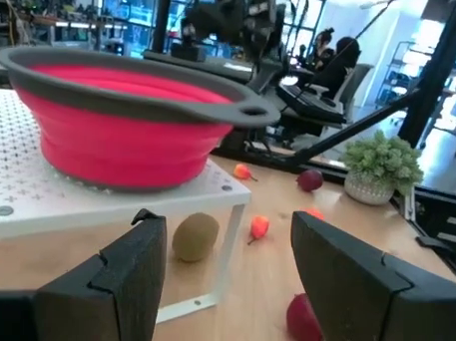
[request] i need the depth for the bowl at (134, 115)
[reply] 184 millimeters
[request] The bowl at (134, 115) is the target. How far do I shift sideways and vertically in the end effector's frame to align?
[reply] Left 47 millimeters, then up 20 millimeters
